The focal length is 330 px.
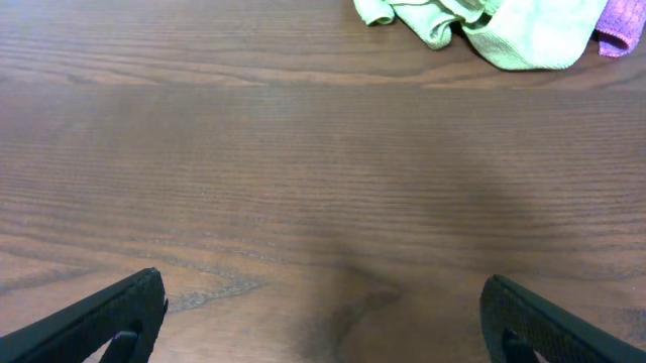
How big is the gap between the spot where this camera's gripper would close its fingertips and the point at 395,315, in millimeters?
110

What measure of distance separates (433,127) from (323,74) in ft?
0.369

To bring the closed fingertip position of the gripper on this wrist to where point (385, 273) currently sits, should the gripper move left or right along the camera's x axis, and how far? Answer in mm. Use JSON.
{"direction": "right", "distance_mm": 40}

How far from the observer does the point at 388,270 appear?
201 mm

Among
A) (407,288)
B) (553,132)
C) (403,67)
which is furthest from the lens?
(403,67)

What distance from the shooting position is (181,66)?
1.060 feet

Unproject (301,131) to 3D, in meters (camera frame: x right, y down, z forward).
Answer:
(-0.015, -0.039, 0.267)

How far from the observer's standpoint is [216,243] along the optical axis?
0.218 metres

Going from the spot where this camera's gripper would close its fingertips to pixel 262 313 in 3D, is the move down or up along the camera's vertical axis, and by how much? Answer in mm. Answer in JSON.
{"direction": "down", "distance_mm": 43}

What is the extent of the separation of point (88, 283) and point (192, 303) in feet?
0.238

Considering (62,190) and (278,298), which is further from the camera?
(62,190)

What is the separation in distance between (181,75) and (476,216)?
0.288 m

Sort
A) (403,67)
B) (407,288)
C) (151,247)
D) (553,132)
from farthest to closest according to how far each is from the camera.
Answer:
1. (403,67)
2. (553,132)
3. (151,247)
4. (407,288)

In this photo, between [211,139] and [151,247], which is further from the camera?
[211,139]

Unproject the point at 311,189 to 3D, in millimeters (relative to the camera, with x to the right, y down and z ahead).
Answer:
(-6, 7, 237)

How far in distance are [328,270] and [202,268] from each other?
3.18 inches

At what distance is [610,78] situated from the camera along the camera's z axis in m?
0.276

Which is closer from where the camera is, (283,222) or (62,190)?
(283,222)

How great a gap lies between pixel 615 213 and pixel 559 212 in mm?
34

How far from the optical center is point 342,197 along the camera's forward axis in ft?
0.758

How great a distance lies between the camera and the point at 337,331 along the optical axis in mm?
184

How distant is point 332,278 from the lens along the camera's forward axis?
20.0 cm

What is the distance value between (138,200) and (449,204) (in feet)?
0.732

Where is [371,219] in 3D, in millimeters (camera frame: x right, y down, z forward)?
(35, 26, 220)

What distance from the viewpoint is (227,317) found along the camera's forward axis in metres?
0.192

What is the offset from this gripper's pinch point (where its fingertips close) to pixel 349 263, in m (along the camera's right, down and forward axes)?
(0.019, 0.018, 0.110)

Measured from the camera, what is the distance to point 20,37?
0.372m
